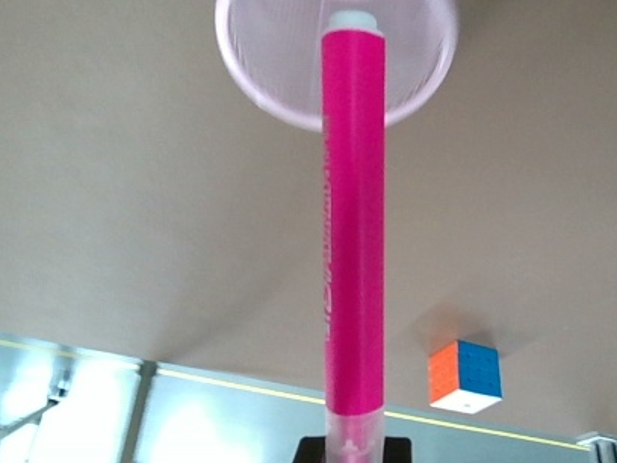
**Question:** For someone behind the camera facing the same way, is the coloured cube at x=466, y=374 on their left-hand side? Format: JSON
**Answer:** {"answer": "no"}

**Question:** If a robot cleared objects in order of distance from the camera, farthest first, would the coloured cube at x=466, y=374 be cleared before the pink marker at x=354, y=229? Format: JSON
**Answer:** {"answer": "yes"}

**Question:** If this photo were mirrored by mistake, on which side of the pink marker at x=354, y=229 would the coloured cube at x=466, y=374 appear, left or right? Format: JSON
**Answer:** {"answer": "left"}

